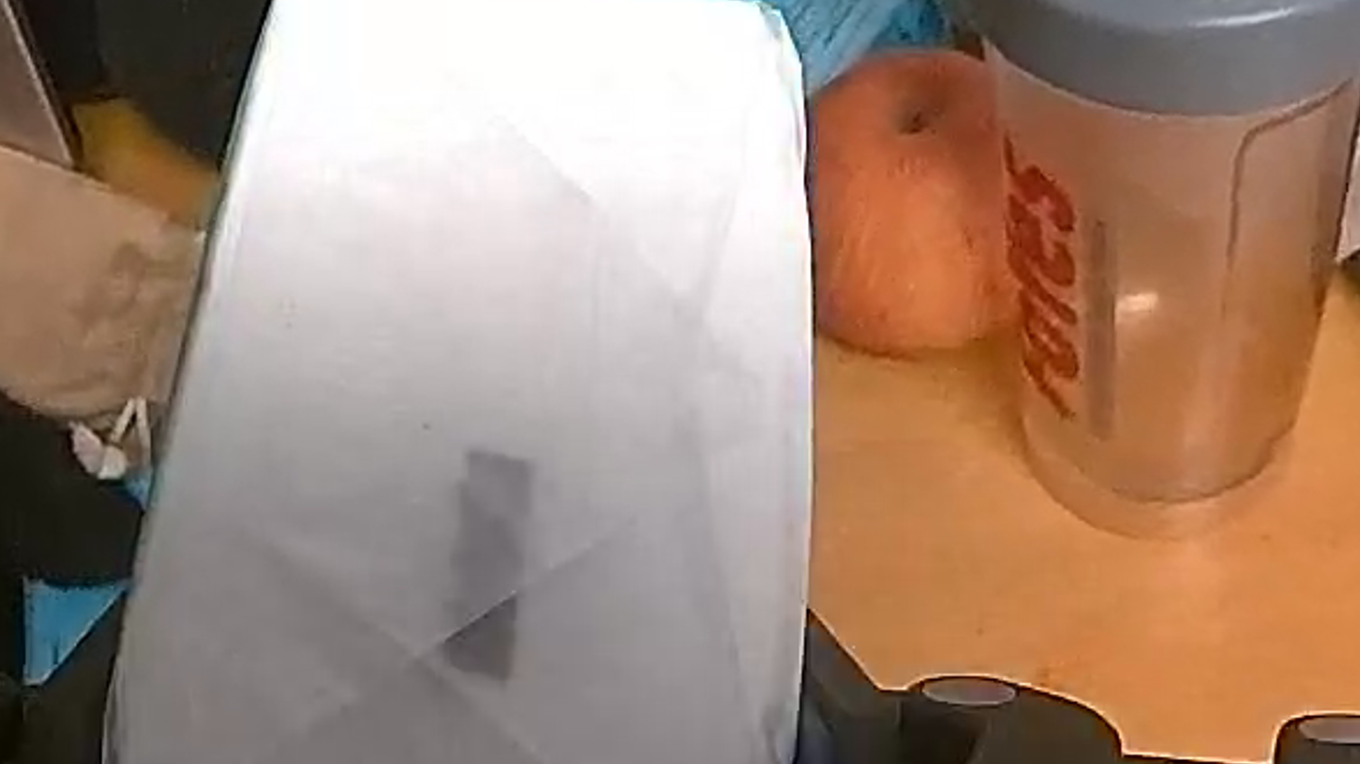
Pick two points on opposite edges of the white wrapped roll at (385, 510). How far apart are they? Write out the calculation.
Real span ≈ 4.4 cm
Edge pixels: (151, 495), (810, 538)
Span in pixels = sqrt((810 - 151)^2 + (538 - 495)^2) = 660 px
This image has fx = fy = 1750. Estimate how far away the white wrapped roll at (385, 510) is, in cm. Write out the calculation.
Distance = focal length * real span / span in pixels = 1750 * 4.4 / 660 = 11.7 cm
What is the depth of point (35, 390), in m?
0.495
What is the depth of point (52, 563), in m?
0.391
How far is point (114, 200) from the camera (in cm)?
53.5
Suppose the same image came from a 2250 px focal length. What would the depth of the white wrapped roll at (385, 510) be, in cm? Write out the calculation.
Distance = focal length * real span / span in pixels = 2250 * 4.4 / 660 = 15.0 cm
